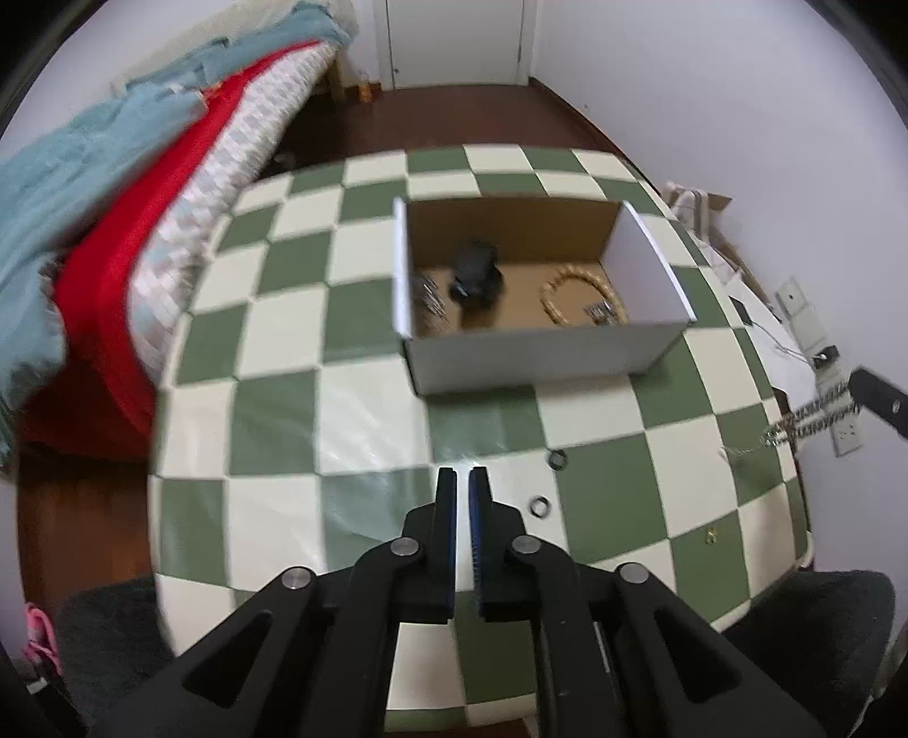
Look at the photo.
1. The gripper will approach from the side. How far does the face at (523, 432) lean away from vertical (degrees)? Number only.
90
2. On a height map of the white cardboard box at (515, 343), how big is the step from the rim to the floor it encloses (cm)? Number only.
7.1
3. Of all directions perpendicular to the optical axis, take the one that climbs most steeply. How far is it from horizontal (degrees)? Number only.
27
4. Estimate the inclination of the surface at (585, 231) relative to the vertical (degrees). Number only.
4
